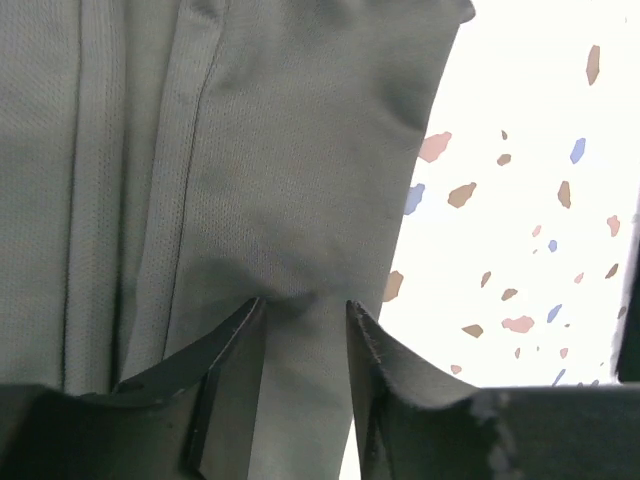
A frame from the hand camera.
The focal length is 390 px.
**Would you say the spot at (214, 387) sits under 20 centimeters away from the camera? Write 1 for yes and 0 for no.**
1

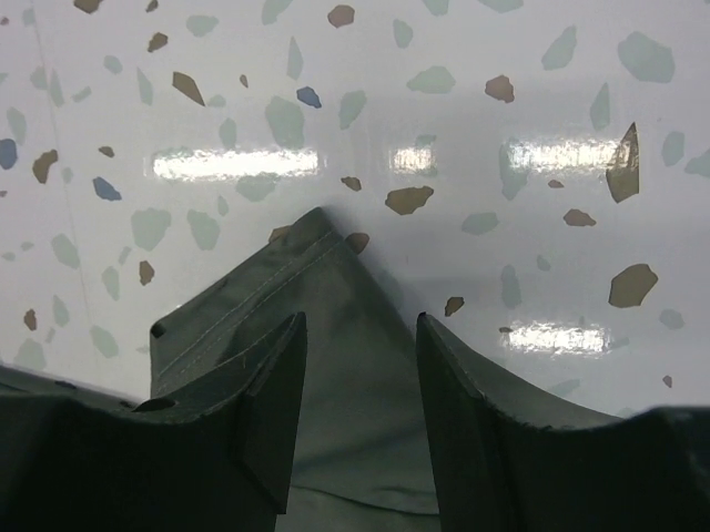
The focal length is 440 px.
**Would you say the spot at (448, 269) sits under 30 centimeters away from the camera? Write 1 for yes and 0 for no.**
1

